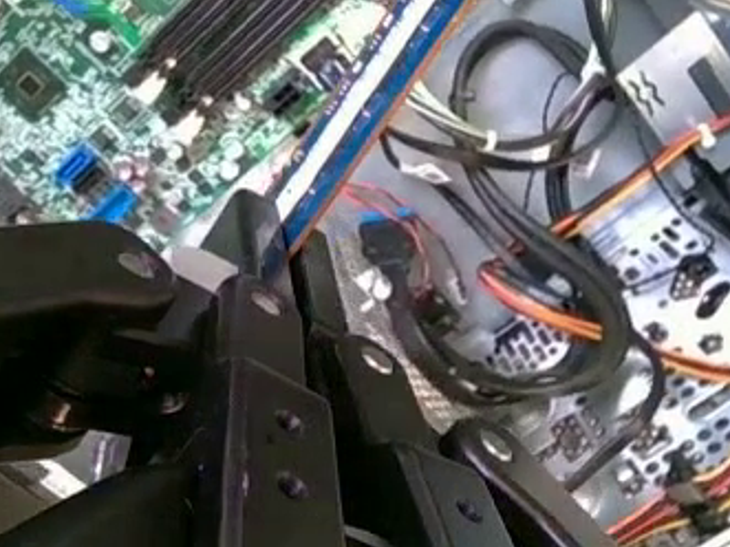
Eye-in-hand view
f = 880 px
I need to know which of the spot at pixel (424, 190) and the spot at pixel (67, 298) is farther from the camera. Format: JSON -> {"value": "spot at pixel (424, 190)"}
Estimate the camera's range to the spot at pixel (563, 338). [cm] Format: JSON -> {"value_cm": 40.1}
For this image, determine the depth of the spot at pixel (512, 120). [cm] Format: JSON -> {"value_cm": 38.6}
